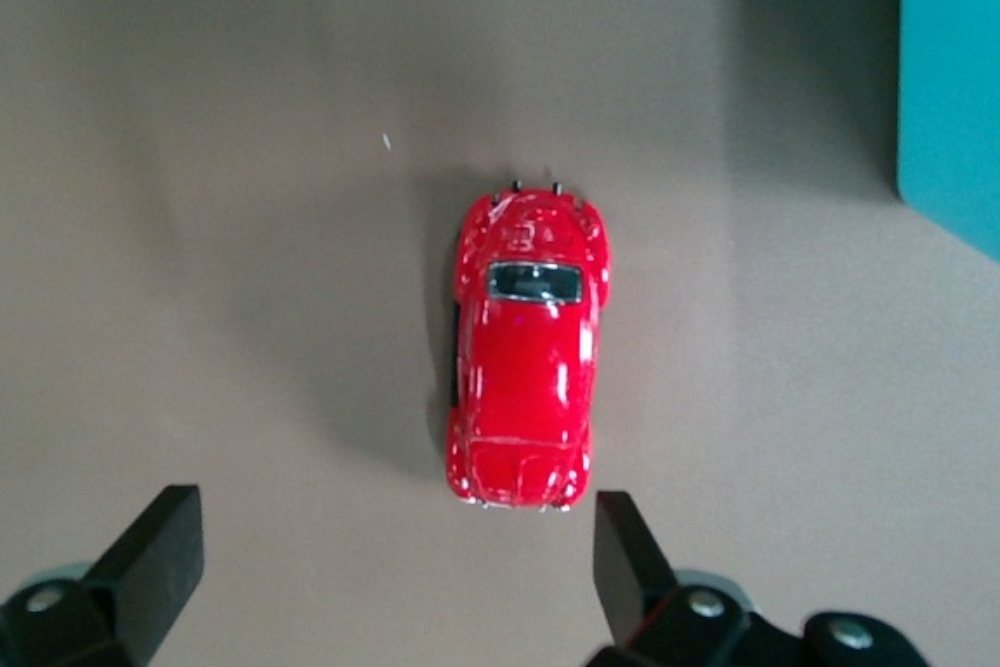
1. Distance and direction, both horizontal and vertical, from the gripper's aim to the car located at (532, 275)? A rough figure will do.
right: 34 mm; up: 53 mm
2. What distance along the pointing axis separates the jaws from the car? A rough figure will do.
roughly 27 mm
